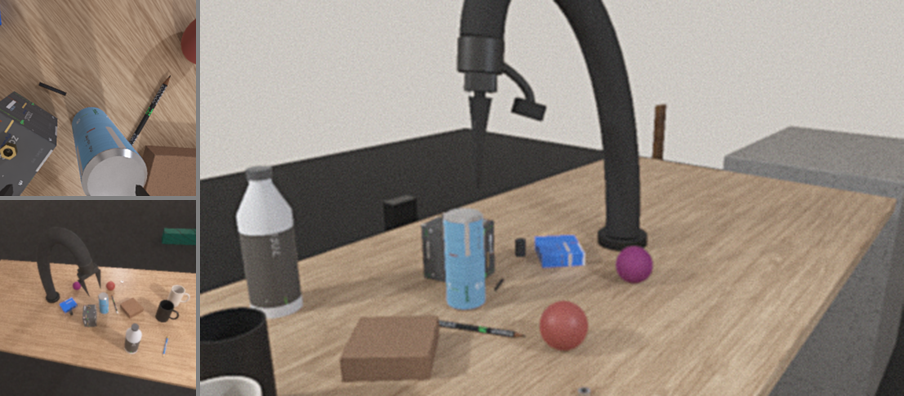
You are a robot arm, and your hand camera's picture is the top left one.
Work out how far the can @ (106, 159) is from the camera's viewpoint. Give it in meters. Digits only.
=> 0.134
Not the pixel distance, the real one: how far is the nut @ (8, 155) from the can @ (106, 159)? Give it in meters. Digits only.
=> 0.092
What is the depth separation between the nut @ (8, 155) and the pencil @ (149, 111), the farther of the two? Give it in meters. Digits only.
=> 0.111
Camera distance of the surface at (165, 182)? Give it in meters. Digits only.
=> 0.276
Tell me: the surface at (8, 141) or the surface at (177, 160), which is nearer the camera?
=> surface at (8, 141)
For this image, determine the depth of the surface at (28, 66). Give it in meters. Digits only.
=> 0.237
